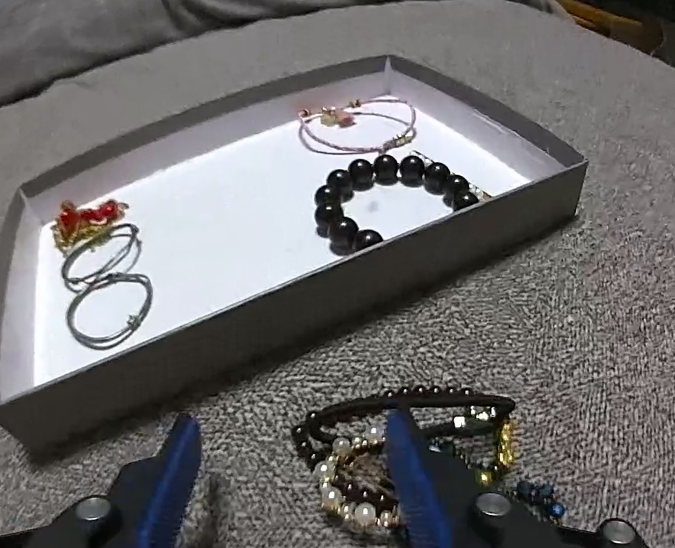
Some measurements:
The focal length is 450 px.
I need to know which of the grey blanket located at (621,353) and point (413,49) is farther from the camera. That's point (413,49).
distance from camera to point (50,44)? Depth: 50.7 cm.
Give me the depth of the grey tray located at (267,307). Maybe 14.9 cm.
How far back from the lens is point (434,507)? I'd estimate 7.6 cm.
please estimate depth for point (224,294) The camera is 19.7 cm from point (224,294).
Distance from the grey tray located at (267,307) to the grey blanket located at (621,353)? About 14.4 cm.
